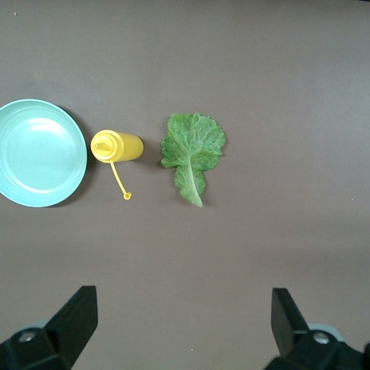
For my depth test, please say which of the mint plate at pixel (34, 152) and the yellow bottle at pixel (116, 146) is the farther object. The mint plate
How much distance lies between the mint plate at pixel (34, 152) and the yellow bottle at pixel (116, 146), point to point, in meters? About 0.249 m
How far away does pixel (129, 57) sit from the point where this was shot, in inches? About 21.9 in
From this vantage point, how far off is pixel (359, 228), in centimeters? About 55.7 cm
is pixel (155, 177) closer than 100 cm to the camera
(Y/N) Y
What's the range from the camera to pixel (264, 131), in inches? About 21.7 in
